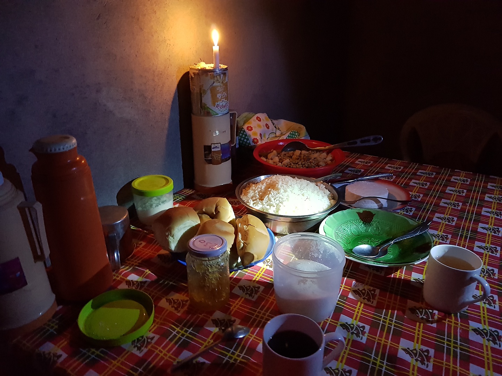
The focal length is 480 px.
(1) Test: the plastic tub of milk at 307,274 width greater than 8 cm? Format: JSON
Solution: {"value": true}
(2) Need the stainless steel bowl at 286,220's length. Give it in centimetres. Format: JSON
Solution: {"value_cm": 20.8}
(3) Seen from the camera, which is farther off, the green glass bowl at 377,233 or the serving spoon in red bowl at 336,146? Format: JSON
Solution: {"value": "serving spoon in red bowl"}
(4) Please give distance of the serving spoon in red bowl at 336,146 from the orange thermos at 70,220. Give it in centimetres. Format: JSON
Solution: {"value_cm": 85.8}
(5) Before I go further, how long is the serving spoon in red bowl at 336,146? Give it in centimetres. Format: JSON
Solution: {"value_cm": 30.3}
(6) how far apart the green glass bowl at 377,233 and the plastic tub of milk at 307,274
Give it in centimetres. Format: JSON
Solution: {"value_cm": 32.3}
